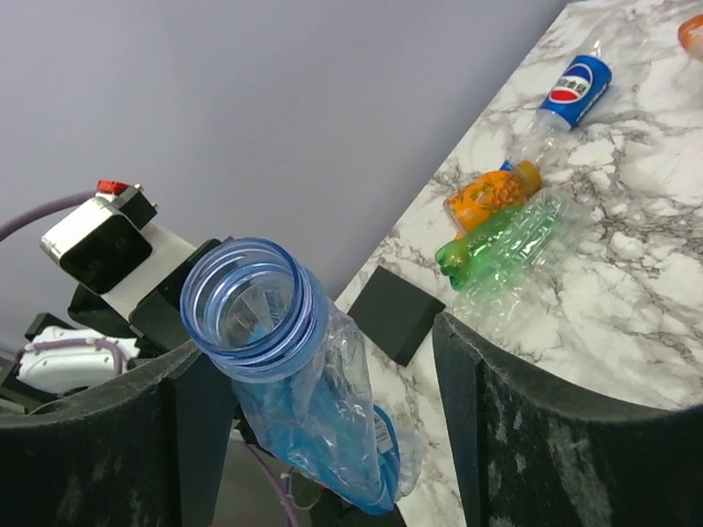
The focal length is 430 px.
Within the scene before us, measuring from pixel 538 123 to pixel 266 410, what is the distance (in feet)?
1.798

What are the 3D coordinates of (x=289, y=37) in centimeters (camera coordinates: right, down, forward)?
(-9.8, -34.1, 63.7)

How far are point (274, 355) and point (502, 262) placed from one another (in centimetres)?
38.8

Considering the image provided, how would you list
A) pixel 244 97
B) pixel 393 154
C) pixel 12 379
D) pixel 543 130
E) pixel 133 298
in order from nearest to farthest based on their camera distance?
1. pixel 133 298
2. pixel 12 379
3. pixel 543 130
4. pixel 244 97
5. pixel 393 154

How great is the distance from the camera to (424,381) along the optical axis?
534 millimetres

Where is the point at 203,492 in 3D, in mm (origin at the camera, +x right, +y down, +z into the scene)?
(-37, 56, 105)

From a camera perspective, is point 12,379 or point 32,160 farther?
point 32,160

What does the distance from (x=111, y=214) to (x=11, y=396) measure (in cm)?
36.5

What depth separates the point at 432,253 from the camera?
0.648 m

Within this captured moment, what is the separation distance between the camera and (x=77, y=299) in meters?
0.291

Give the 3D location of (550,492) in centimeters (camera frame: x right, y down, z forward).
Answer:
(2.9, 3.3, 6.3)

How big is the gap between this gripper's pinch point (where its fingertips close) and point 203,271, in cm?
5.2

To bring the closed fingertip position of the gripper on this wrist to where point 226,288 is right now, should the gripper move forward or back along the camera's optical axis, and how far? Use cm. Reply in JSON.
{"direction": "back", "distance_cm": 3.5}

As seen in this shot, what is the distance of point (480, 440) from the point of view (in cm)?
9.2

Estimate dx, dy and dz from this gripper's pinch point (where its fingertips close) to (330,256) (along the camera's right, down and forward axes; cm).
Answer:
(-4.0, -3.9, 65.0)

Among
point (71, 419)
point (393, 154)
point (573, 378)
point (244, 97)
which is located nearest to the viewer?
point (71, 419)

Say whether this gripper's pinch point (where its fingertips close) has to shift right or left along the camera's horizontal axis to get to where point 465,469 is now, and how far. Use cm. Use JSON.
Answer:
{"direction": "right", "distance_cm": 3.3}

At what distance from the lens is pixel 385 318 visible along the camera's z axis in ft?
2.009

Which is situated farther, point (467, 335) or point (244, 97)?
point (244, 97)

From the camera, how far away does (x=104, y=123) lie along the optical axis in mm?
602

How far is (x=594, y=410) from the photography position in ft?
0.212

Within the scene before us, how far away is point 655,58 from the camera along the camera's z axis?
511 millimetres

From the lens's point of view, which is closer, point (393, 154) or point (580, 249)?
point (580, 249)

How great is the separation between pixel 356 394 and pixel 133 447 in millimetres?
111

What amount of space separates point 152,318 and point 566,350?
0.369 meters

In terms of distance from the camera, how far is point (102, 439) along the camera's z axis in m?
0.065

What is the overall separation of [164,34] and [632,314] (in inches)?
25.93
